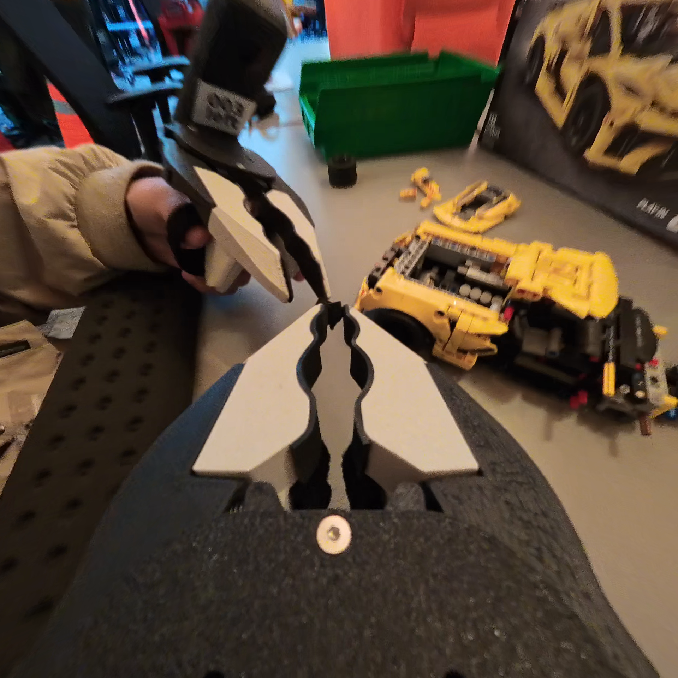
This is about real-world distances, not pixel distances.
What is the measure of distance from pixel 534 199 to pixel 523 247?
257mm

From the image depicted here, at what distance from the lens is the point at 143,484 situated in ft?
0.20

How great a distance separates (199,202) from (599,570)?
0.960 feet

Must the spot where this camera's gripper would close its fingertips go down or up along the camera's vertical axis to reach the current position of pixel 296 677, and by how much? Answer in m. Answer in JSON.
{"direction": "down", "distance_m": 0.058}

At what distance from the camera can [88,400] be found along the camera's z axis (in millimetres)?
196

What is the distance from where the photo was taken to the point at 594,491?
0.562 ft

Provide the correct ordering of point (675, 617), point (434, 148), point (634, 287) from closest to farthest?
point (675, 617)
point (634, 287)
point (434, 148)

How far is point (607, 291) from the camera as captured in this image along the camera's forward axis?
0.18m

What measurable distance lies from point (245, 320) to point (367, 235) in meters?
0.18

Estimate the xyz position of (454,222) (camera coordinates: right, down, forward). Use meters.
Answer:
(0.141, -0.143, 0.348)

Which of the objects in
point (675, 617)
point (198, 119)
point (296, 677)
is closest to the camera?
point (296, 677)

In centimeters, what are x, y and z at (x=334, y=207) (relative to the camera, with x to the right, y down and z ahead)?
(-0.7, -18.2, 39.4)

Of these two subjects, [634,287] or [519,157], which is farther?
[519,157]

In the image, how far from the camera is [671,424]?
0.637ft

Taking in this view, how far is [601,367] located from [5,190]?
45.8cm

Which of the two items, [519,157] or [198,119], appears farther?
[519,157]

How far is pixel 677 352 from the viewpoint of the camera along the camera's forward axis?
9.09 inches

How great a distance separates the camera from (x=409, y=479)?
64 millimetres

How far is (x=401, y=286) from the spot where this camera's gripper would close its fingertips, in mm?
79

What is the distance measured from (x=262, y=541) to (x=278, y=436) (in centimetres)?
2.5

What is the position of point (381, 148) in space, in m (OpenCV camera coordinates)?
(0.072, -0.324, 0.482)

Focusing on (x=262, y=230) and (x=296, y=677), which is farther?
(x=262, y=230)

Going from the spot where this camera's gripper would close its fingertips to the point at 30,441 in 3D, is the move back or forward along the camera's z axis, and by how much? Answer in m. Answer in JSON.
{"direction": "forward", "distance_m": 0.026}

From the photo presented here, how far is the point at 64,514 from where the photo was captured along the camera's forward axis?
153 mm

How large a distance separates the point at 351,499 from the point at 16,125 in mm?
4179

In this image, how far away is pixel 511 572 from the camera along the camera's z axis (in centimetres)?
4.5

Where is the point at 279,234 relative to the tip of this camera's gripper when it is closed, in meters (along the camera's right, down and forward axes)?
(-0.042, -0.060, 0.051)
